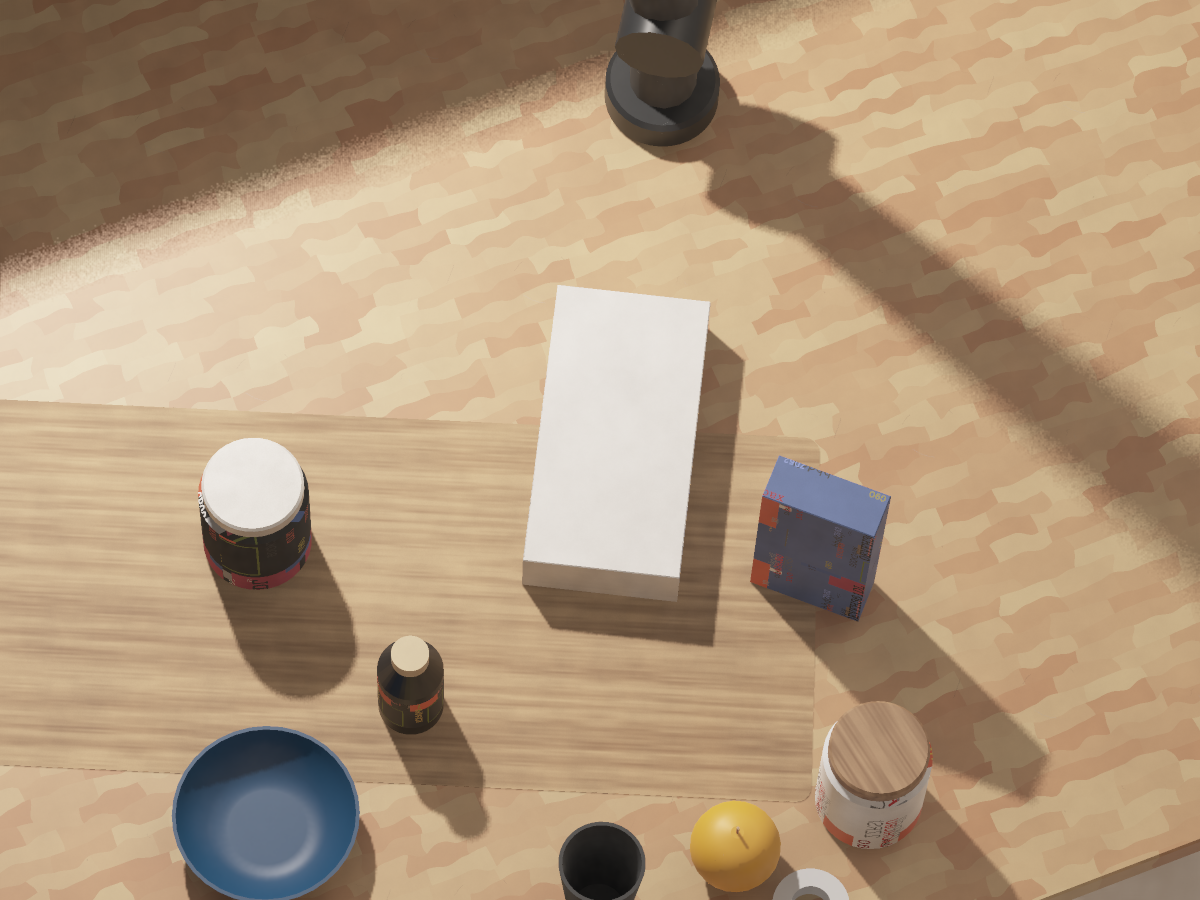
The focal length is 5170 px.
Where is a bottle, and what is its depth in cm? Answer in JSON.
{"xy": [410, 685], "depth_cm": 407.2}
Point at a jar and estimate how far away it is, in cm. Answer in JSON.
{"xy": [873, 775], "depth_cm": 401.9}
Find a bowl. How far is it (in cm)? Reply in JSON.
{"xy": [265, 814], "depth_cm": 411.5}
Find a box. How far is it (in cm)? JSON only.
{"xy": [616, 443], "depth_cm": 420.2}
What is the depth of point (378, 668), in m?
4.088
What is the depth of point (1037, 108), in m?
4.395
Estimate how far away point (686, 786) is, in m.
4.139
